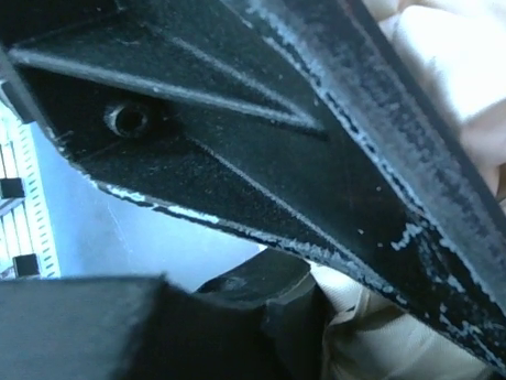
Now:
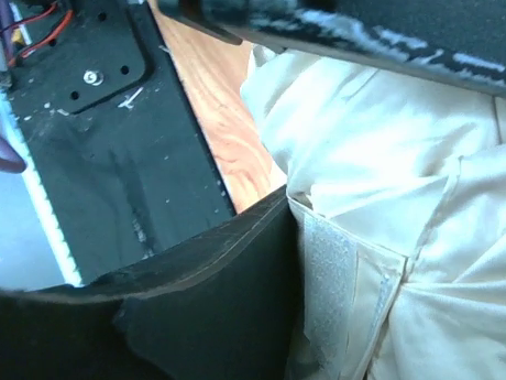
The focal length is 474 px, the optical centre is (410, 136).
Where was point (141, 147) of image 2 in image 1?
hidden
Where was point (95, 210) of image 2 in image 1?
hidden
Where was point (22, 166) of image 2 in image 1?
hidden
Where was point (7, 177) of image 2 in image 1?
hidden
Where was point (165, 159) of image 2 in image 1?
hidden
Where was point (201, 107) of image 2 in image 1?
hidden
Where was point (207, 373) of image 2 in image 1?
on the gripper
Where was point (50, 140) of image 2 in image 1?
hidden
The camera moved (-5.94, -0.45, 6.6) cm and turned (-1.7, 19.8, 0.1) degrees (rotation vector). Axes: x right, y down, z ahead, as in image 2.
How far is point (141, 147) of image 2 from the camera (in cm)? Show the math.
In image 1: hidden, so can't triangulate
Depth by eye ~ 31.9 cm
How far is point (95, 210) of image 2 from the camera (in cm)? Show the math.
In image 1: hidden, so can't triangulate
Depth by eye ~ 32.0 cm
